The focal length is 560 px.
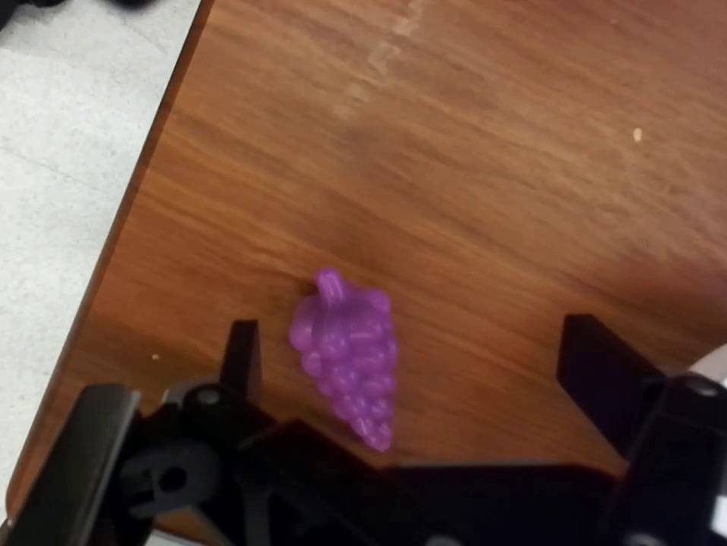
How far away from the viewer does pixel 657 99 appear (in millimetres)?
252

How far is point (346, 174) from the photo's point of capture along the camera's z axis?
23.6cm

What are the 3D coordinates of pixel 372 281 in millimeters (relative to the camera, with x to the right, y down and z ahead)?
(4, 4, 244)

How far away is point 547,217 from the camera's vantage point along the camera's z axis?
0.825ft

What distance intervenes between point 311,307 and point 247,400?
10.4 cm

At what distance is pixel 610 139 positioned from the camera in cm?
25.1

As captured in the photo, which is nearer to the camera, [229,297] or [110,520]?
[110,520]

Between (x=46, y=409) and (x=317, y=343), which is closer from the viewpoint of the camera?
(x=317, y=343)

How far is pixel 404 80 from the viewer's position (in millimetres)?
234

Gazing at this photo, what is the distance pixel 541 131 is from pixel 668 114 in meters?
0.057

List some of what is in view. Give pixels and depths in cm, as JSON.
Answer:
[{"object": "grape", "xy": [354, 356], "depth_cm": 20.9}]

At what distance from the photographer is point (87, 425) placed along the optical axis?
3.89 inches

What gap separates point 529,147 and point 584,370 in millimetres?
123

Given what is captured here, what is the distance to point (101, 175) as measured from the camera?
898 millimetres

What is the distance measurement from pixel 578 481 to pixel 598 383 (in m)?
0.056

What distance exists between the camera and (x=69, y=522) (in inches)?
3.06

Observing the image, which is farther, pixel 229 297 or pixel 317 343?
pixel 229 297

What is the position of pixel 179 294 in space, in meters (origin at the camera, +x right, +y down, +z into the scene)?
(-0.079, 0.009, 0.232)
